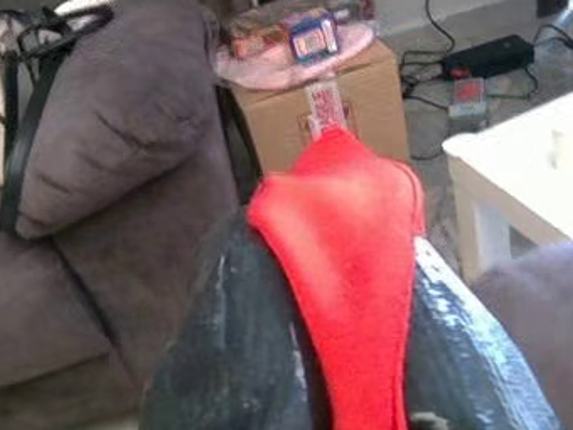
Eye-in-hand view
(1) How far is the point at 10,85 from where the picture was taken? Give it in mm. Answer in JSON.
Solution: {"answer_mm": 847}
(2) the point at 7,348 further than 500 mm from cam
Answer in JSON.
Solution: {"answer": true}
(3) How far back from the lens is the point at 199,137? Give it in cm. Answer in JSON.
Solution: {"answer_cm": 75.4}
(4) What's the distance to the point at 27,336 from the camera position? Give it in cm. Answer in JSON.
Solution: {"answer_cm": 83.4}
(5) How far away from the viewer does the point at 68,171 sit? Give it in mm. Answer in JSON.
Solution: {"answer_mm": 725}
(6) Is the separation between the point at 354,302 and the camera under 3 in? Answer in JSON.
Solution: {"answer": true}
